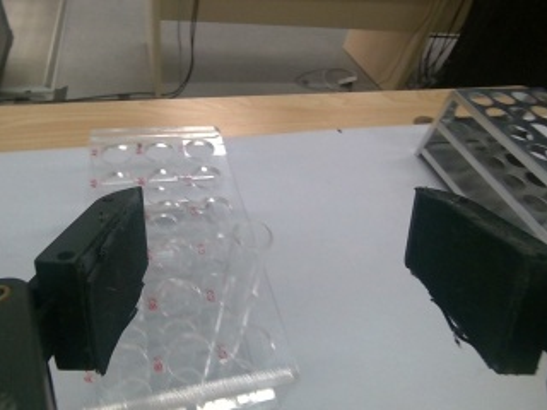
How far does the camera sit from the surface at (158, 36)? 142.2 centimeters.
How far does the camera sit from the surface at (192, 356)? 13.6 centimeters.
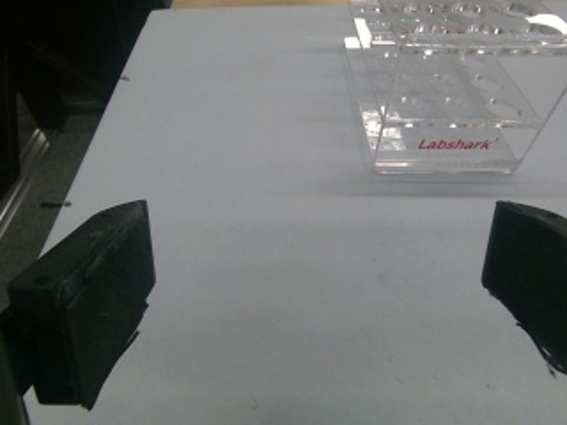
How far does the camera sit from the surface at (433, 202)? 19.9 centimeters.
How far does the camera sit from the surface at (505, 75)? 17.5 centimeters.
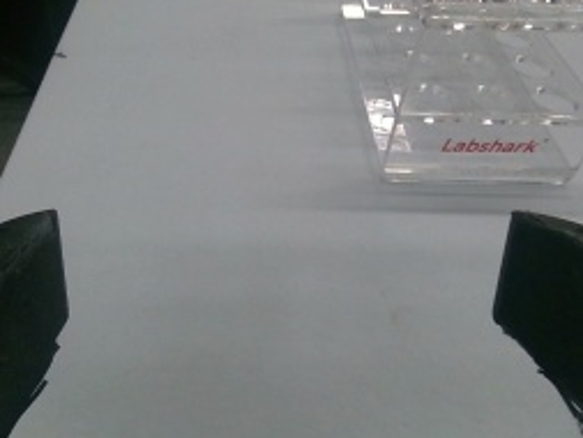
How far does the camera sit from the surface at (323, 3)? 33.2 centimeters.
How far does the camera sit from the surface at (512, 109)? 19.8 centimeters.
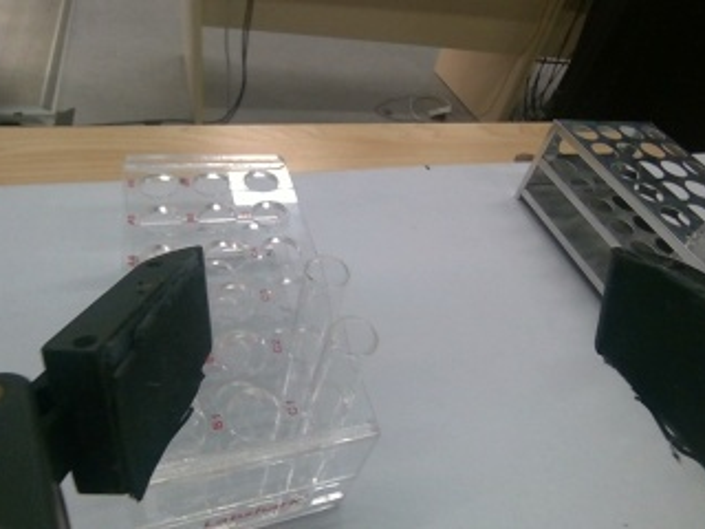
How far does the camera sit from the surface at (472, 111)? 203.5 centimeters.
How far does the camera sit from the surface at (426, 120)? 193.5 centimeters.
